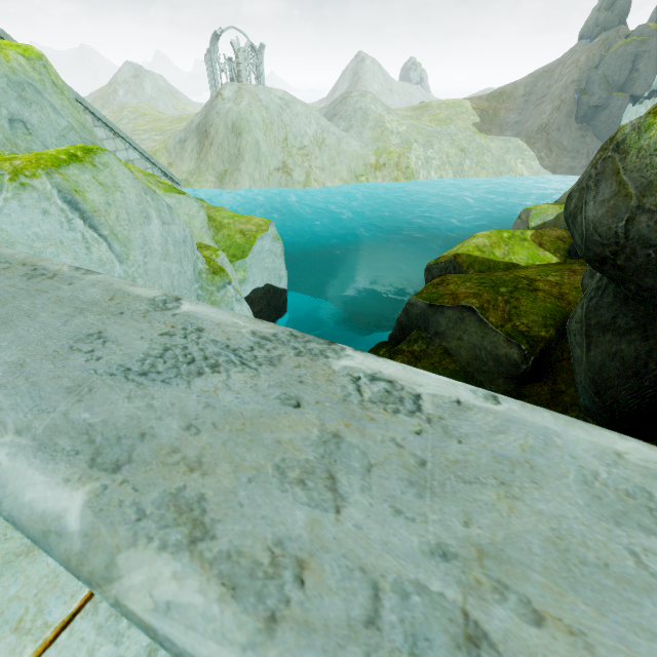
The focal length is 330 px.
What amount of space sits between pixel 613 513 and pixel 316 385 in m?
0.64

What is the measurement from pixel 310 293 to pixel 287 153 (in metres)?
15.7

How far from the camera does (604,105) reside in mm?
40312

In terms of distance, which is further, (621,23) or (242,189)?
(621,23)

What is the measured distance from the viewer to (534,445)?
0.72m

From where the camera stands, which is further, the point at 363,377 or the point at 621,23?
the point at 621,23

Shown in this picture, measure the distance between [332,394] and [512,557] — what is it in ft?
1.51

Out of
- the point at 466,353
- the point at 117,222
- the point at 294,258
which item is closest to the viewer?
the point at 117,222

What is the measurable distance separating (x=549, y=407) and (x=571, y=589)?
23.8 ft

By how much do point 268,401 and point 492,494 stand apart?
1.68 feet

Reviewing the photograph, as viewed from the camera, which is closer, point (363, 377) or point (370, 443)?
point (370, 443)

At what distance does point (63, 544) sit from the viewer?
564 millimetres

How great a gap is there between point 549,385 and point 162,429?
794 cm

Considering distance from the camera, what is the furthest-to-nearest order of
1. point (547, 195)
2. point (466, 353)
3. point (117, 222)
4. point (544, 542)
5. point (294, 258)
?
point (547, 195)
point (294, 258)
point (466, 353)
point (117, 222)
point (544, 542)

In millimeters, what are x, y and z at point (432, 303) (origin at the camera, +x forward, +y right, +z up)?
(8477, 2689, 649)

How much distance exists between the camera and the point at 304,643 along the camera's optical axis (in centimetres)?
46

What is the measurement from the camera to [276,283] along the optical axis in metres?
14.3

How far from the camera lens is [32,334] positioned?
1.02 meters

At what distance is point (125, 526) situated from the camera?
58 centimetres

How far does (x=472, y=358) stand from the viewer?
307 inches

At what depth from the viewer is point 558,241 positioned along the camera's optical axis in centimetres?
1305

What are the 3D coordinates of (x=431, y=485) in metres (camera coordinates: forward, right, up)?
(0.64, 0.20, -0.31)

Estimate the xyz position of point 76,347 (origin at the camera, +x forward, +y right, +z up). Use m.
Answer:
(0.97, -0.74, -0.06)
